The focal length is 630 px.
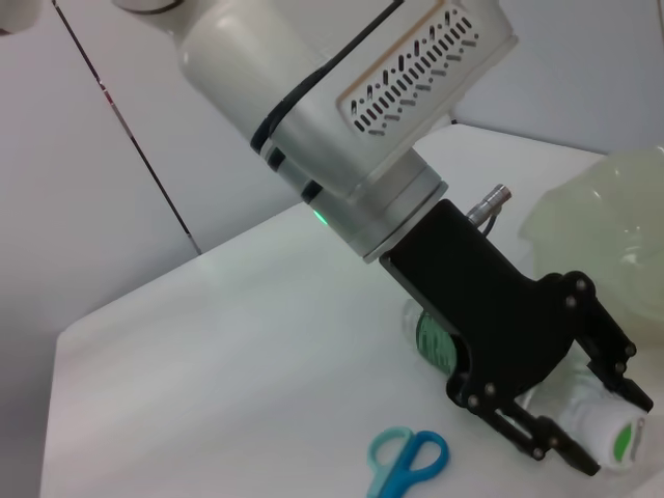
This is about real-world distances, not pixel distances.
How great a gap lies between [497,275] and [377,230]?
63mm

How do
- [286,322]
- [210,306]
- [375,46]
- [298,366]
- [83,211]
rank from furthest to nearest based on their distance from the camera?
[83,211] → [210,306] → [286,322] → [298,366] → [375,46]

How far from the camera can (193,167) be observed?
0.815 meters

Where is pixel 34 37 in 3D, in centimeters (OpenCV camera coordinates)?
(-33.7, -23.6, 70.3)

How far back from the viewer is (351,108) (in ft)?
0.877

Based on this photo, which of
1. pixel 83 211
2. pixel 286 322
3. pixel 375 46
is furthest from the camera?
pixel 83 211

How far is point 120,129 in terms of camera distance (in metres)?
0.767

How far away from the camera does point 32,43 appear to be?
70.3 centimetres

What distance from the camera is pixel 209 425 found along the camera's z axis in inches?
19.58

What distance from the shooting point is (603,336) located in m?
0.324

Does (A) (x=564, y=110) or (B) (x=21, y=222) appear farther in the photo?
(B) (x=21, y=222)

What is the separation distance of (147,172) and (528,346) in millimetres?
607

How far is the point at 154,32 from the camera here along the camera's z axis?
0.745 m

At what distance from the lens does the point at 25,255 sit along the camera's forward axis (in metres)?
0.754

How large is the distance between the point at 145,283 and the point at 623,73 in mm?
608

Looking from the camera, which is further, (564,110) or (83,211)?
(83,211)

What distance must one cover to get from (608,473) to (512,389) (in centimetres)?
7.5

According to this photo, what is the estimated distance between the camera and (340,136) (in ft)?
0.876

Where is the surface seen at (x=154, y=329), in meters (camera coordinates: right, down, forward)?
(-0.202, 0.086, 0.688)

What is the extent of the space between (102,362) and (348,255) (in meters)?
0.281

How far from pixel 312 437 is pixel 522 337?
19.0cm

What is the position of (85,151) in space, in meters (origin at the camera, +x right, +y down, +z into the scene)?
(-0.303, -0.118, 0.756)

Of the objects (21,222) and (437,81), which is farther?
(21,222)
